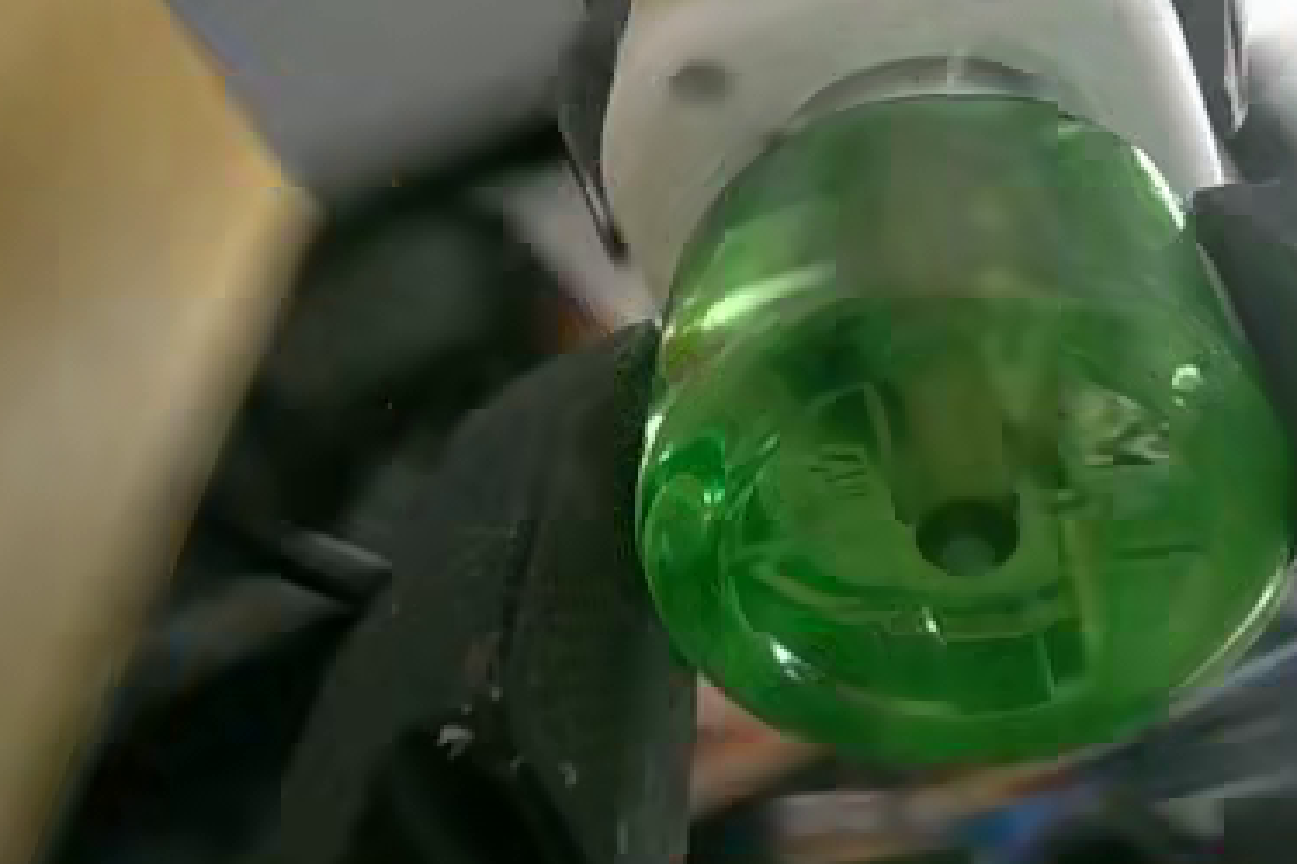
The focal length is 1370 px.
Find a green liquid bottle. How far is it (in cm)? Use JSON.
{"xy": [962, 501], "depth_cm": 8.3}
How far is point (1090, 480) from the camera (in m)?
0.082
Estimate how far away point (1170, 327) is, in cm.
8.1
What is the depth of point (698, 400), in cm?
8.2
